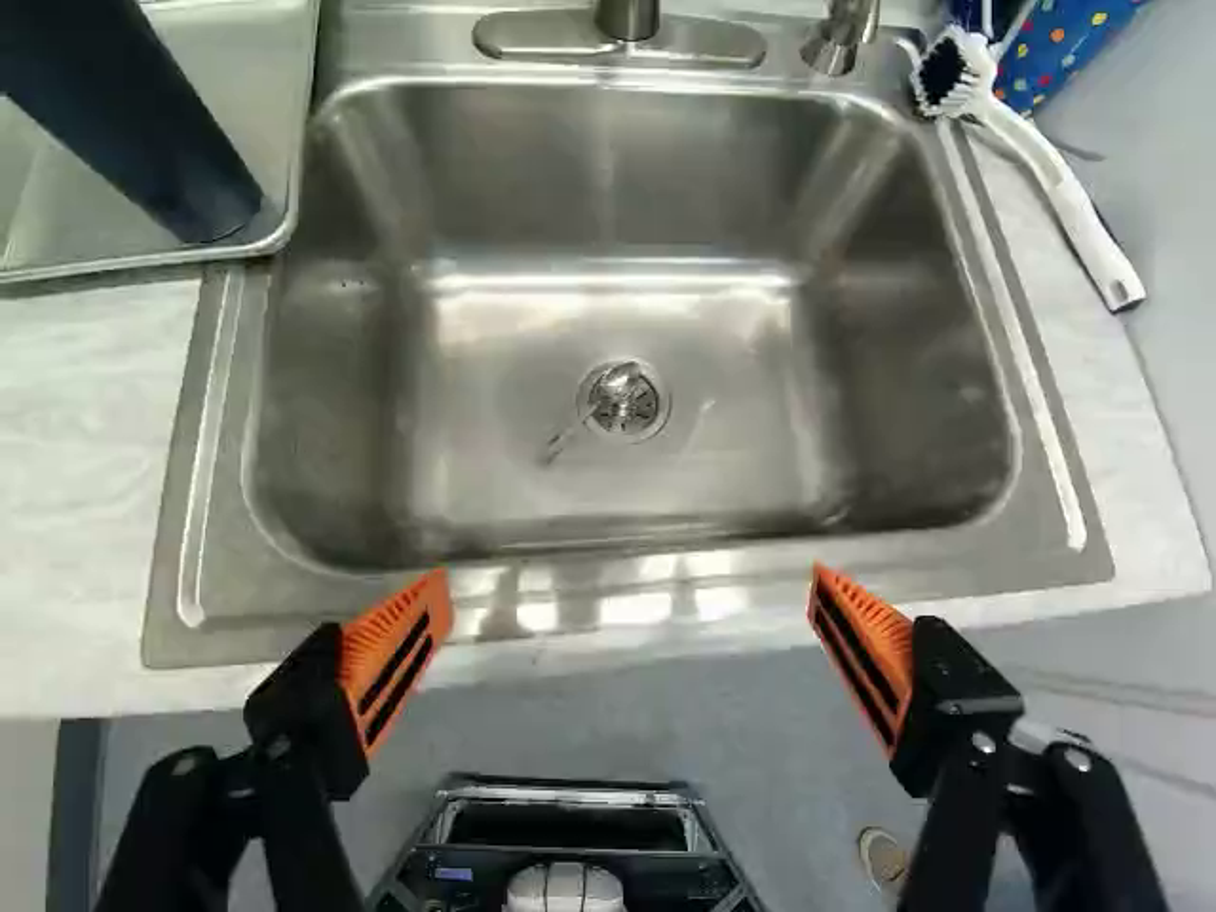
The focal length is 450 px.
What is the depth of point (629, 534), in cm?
50.8
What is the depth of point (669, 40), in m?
0.399
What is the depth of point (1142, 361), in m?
0.376
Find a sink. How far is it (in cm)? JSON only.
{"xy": [553, 171], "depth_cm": 46.3}
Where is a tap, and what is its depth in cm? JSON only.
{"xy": [627, 21], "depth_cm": 37.1}
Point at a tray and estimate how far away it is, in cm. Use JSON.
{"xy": [135, 253], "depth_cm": 30.5}
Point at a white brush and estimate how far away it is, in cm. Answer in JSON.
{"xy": [1061, 198], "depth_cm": 39.4}
